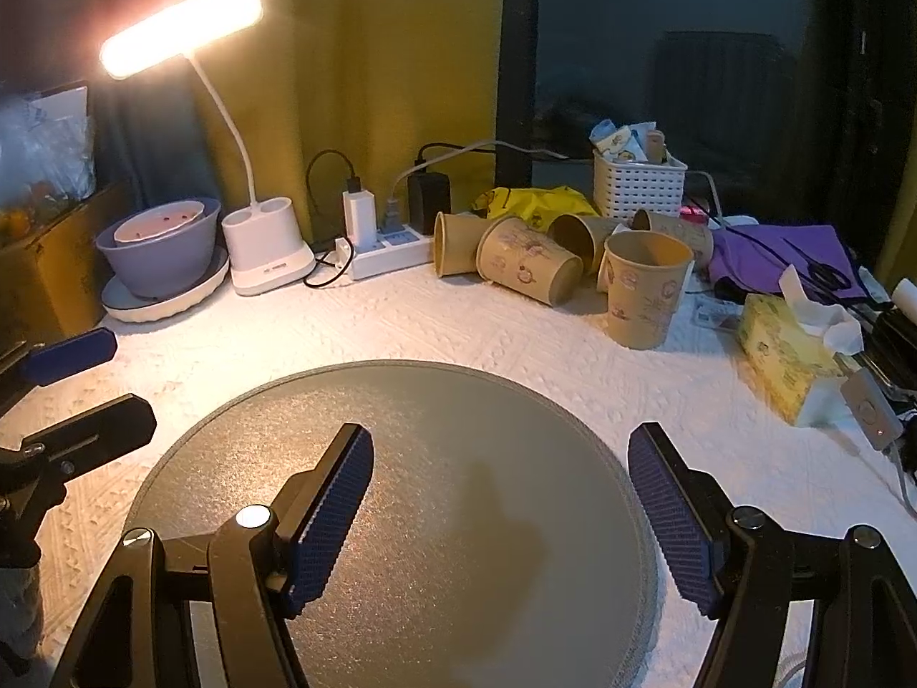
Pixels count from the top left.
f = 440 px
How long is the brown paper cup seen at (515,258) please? 10.1 cm
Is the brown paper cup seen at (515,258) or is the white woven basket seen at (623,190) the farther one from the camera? the white woven basket
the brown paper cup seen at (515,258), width 5.8 cm
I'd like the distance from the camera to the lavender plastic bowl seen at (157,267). 36.1 cm
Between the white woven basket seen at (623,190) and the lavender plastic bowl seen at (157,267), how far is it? 52.3 cm
